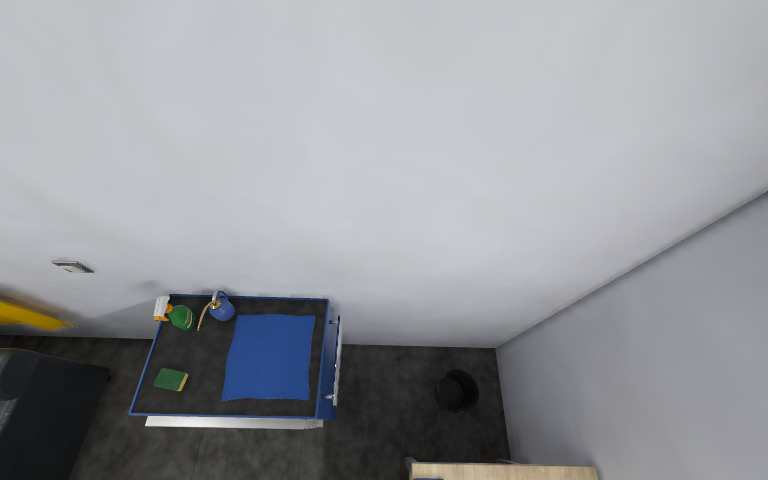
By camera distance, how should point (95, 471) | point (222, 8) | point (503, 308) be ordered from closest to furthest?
point (222, 8), point (503, 308), point (95, 471)

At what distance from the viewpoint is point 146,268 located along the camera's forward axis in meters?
1.19

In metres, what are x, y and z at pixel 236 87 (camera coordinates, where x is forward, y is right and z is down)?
(0.532, -0.237, -0.245)

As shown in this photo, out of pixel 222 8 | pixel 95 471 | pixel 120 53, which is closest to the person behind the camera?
pixel 222 8

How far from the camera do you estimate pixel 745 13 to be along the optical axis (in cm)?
42.4

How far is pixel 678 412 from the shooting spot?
0.93 meters

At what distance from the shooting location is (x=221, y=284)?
4.308ft

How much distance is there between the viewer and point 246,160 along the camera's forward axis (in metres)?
0.68

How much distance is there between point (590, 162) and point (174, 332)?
153.8cm

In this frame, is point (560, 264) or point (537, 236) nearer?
point (537, 236)

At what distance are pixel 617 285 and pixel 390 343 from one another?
1.43 metres

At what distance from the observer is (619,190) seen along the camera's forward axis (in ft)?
2.45

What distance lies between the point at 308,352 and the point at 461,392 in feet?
4.22

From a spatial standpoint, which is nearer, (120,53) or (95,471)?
(120,53)

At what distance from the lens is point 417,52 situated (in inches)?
18.75

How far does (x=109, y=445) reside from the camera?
195.1 cm

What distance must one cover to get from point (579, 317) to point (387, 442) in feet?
4.47

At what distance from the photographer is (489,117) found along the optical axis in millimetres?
575

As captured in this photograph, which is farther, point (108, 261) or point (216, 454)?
point (216, 454)

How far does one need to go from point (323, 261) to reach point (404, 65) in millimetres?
735

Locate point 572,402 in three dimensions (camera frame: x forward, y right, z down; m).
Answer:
(1.418, 0.807, 0.696)

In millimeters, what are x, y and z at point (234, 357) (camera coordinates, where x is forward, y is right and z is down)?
(1308, -591, 464)

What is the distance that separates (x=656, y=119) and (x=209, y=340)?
153.5cm
